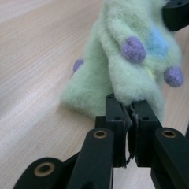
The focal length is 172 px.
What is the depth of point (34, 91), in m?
0.12
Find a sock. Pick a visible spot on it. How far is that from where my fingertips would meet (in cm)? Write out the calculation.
Where the fingertips would meet: pixel (124, 105), depth ≈ 11.4 cm
Sock: pixel (128, 67), depth ≈ 9.2 cm
Ahead = object depth − fingertip depth = 9.2 − 11.4 = -2.2 cm
Right of the fingertips ≈ 0.0 cm
Down from the fingertips ≈ -2.2 cm
Distance = √(ahead² + right² + down²) = √((-2.2)² + 0.0² + (-2.2)²) = 3.1 cm
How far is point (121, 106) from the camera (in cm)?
9.0
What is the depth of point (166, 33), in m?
0.13
